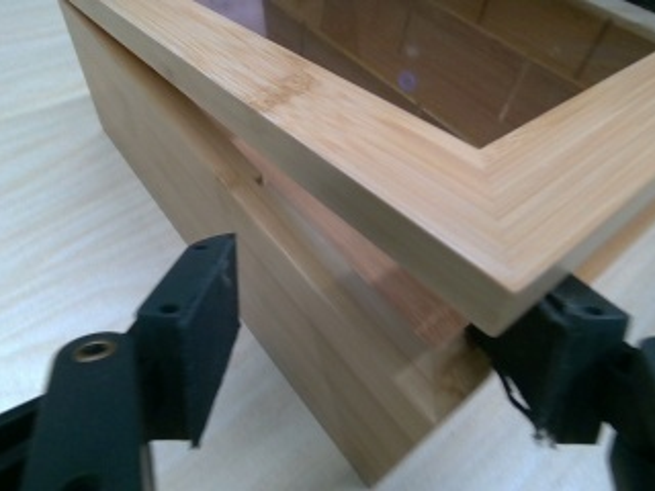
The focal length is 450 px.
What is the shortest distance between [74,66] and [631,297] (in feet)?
1.155

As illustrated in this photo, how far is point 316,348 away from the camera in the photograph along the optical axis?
0.389 ft

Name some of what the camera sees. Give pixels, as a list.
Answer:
- lid (457,154)

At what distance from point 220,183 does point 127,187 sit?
128 millimetres

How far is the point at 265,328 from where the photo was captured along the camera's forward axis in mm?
165

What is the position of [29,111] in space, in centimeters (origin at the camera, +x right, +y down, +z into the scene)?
(-17.5, -7.9, 25.6)

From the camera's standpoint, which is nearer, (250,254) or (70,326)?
(250,254)

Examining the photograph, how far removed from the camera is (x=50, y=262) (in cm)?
19.5

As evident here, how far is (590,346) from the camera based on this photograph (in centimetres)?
6.7

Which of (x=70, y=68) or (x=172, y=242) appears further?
(x=70, y=68)

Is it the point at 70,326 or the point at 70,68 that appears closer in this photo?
the point at 70,326

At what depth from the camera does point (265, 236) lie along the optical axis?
0.351 feet

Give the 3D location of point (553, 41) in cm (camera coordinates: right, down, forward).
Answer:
(12.5, -11.2, 24.5)

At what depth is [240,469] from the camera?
15.2cm

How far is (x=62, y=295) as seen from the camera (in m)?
0.185

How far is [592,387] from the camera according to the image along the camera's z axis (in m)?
0.070

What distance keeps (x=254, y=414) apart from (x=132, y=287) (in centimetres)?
7.8

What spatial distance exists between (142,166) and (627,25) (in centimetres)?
24.5
